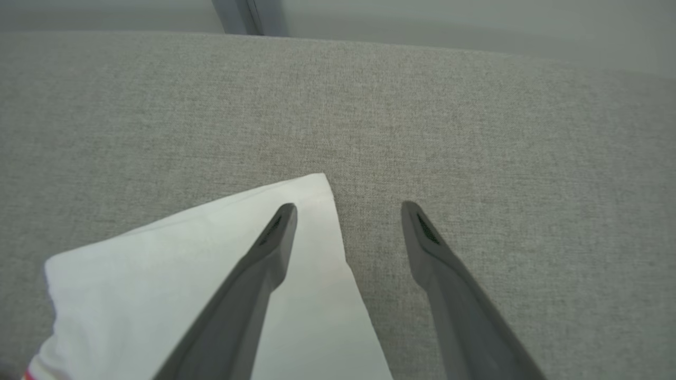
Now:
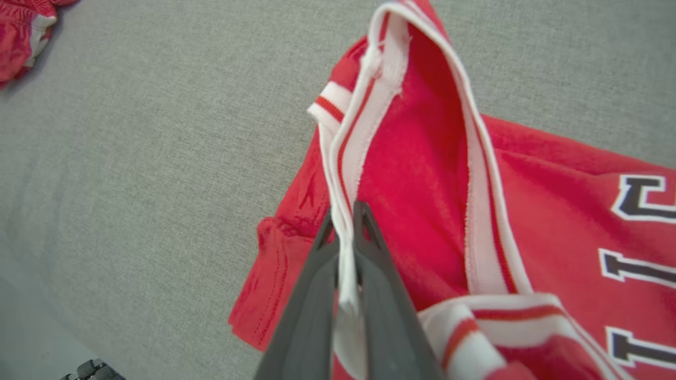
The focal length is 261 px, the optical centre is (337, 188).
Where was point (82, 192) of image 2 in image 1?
out of view
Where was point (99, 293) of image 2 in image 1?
out of view
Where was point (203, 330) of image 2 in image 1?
out of view
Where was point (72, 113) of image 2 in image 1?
out of view
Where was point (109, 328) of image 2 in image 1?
out of view
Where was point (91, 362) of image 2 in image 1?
out of view
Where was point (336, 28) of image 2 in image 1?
out of view
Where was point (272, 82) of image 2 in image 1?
out of view
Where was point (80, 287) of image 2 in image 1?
out of view
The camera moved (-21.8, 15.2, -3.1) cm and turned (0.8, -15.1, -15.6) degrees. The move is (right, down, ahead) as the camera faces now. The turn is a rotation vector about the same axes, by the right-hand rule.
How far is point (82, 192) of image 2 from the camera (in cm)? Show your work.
In image 1: out of view, so can't triangulate
Estimated depth ≈ 20.3 cm
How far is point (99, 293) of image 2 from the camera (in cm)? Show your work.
In image 1: out of view, so can't triangulate
Estimated depth ≈ 18.9 cm
